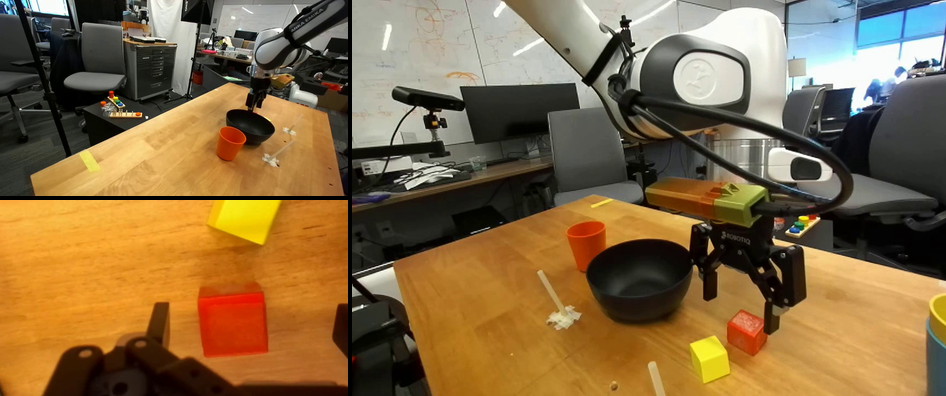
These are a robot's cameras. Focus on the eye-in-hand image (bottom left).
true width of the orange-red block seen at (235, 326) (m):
0.037
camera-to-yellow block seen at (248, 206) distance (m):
0.161
